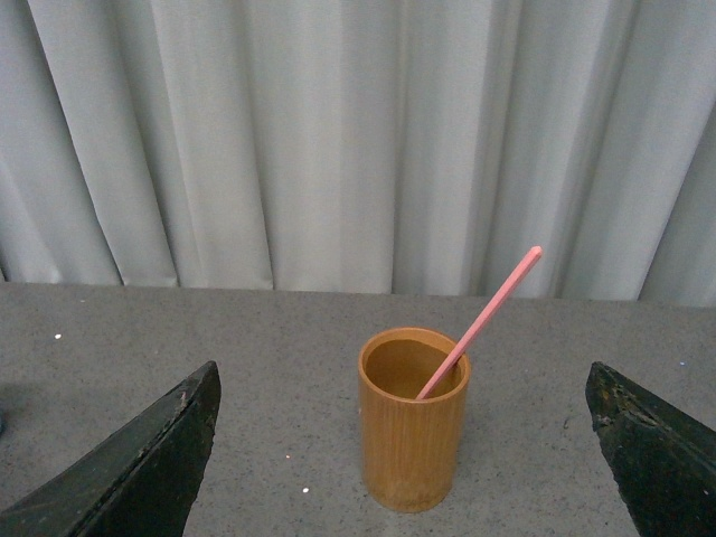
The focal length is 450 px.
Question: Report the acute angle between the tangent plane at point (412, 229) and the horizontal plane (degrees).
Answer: about 89°

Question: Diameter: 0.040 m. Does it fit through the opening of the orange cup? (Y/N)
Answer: Y

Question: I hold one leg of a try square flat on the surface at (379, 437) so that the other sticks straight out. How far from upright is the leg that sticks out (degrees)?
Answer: about 88°

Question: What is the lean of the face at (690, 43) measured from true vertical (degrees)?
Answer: about 0°

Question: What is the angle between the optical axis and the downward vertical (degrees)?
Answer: about 59°

